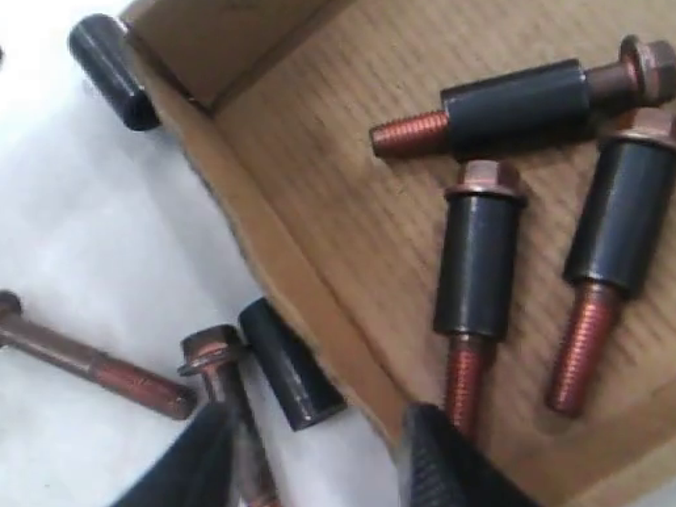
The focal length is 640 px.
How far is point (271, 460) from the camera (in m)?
0.185
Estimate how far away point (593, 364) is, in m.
0.160
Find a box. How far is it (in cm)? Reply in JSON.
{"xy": [272, 78], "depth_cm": 20.5}
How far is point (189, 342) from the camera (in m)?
0.181
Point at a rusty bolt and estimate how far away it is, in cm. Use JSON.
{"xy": [645, 153], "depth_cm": 15.7}
